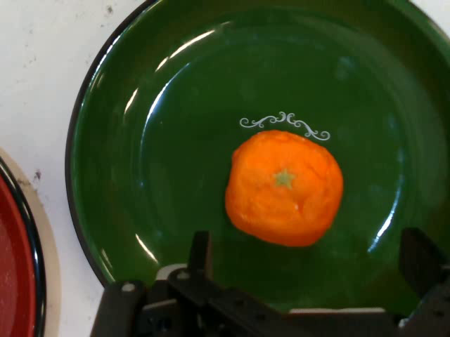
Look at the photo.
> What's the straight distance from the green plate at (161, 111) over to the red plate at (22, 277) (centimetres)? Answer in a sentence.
The segment joining the green plate at (161, 111) and the red plate at (22, 277) has a length of 12.6 cm.
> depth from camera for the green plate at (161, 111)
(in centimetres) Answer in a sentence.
Looking through the camera, the green plate at (161, 111) is about 26.5 cm away.
